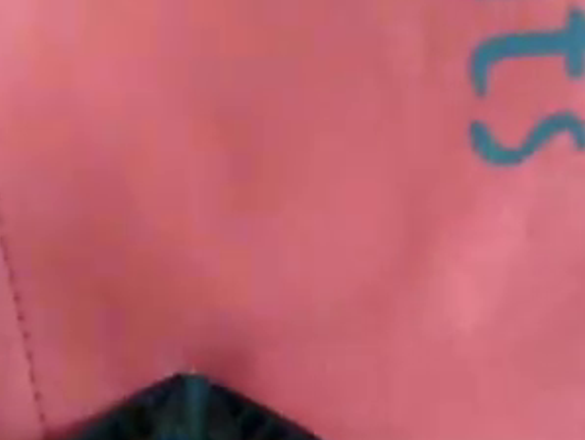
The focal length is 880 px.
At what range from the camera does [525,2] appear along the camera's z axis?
0.120m

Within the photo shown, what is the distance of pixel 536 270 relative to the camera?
0.421ft

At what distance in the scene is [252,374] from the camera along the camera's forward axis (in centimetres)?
12.7

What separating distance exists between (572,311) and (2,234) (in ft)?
0.267

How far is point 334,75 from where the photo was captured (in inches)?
4.73

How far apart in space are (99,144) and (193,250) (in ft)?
0.063

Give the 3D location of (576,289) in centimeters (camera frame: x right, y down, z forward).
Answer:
(4.1, 1.0, 12.9)

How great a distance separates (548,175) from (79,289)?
0.220 feet

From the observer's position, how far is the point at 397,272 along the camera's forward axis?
0.126 meters

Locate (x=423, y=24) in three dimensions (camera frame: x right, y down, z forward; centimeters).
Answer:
(1.7, -2.6, 12.0)

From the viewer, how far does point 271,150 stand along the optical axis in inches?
4.77

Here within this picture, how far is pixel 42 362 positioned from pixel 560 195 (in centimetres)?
7.6

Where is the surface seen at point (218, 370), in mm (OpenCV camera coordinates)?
(-11, 22, 126)

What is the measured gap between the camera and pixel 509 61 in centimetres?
12.2

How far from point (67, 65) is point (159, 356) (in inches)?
1.65

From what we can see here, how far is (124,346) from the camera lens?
4.88 inches

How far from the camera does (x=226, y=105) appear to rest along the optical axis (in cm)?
11.9
